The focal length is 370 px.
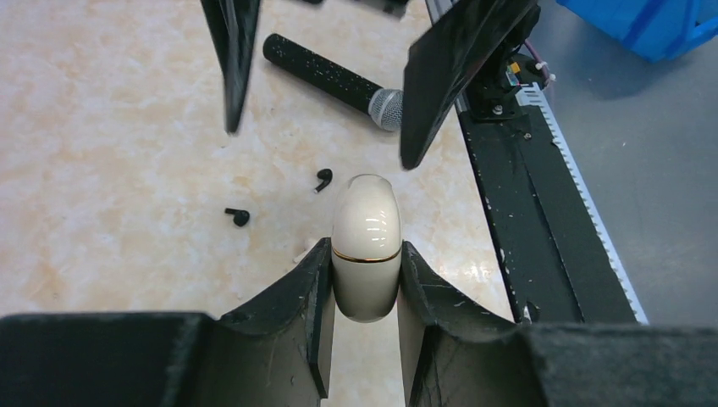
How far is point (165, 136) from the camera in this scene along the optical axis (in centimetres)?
44.9

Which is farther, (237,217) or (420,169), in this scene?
(420,169)

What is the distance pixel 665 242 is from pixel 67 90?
2.496 feet

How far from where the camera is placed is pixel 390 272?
111mm

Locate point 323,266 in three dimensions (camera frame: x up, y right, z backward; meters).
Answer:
(-0.019, -0.013, -0.111)

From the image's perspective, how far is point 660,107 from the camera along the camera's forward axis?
1.702 feet

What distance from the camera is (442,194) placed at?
16.82 inches

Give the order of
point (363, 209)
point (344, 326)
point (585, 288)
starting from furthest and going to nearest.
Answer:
point (585, 288), point (344, 326), point (363, 209)

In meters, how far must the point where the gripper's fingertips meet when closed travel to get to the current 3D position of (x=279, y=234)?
0.26

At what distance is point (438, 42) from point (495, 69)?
0.35 metres

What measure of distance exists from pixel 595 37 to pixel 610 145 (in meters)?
0.24

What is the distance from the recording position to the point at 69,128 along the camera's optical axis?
1.471 feet

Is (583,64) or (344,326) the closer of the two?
(344,326)

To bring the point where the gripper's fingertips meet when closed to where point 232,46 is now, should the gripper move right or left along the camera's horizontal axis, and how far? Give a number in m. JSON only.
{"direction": "left", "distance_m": 0.050}

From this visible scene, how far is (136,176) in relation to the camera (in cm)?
41.7

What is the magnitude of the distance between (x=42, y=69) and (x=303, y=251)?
0.46 meters

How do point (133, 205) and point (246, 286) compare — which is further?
point (133, 205)

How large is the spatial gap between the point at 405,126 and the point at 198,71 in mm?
430

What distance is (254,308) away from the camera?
0.08m

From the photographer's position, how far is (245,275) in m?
0.36

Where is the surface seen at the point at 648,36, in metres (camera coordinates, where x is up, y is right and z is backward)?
(0.251, 0.429, -0.546)

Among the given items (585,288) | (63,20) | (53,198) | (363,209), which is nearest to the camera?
(363,209)

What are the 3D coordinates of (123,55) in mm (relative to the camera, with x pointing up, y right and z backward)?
(213, -349, -523)

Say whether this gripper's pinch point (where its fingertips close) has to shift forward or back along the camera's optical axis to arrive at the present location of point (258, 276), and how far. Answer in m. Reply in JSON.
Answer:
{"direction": "forward", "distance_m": 0.215}

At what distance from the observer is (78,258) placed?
36.4cm

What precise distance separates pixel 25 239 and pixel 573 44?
2.547 ft

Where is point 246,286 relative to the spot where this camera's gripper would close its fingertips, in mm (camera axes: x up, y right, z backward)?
(-62, -116, -210)
